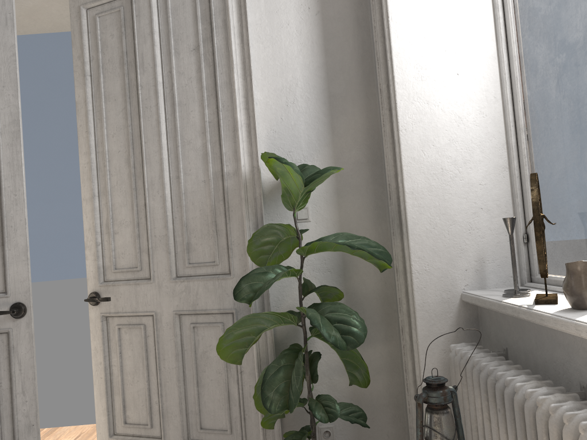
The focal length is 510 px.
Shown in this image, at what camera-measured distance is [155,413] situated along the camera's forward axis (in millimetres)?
2743

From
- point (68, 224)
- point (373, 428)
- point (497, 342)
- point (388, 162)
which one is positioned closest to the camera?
point (497, 342)

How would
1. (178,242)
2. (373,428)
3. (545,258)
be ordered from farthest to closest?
(178,242)
(373,428)
(545,258)

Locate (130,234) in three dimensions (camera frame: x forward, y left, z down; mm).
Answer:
(2817, 904, 57)

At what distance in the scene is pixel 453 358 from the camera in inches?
78.3

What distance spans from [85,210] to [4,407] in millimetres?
1088

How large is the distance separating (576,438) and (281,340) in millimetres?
1507

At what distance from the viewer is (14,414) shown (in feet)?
8.12

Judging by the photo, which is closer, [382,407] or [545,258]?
[545,258]

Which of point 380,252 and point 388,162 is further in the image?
point 388,162

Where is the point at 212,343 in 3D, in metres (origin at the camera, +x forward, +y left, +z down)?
(2.61, 0.41, 0.61)

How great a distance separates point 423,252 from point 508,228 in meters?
0.39

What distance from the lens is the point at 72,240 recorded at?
4148 centimetres

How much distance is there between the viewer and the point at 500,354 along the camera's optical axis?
6.27ft

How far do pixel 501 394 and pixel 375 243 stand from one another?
0.78 metres

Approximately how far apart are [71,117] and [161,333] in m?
41.5

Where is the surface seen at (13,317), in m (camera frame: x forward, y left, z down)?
(2.49, 1.37, 0.46)

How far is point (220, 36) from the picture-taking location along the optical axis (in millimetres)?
2587

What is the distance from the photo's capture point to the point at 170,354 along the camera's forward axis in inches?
106

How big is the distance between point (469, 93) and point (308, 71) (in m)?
0.80

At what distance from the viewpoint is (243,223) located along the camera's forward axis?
8.24ft

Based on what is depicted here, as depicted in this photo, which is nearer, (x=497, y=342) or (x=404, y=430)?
(x=497, y=342)

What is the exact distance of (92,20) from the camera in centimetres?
293
